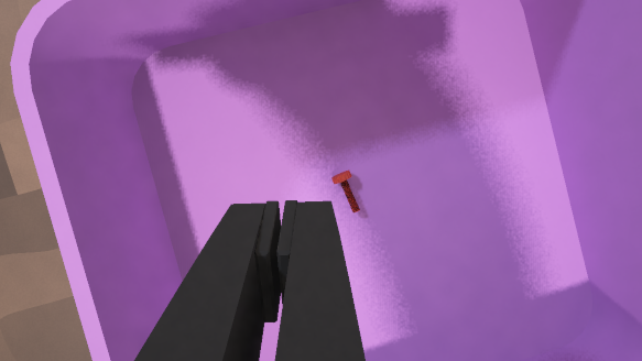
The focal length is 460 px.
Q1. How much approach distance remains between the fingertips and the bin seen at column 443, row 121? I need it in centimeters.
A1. Approx. 14.7cm.

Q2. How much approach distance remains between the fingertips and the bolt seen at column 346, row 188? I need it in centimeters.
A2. Approx. 12.4cm.

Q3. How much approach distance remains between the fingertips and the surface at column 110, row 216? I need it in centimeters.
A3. Approx. 7.0cm.

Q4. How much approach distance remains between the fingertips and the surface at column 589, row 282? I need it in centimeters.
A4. Approx. 11.7cm.

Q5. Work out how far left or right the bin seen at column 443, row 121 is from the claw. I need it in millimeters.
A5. Probably 65mm right.

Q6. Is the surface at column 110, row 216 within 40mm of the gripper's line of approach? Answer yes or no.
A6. no

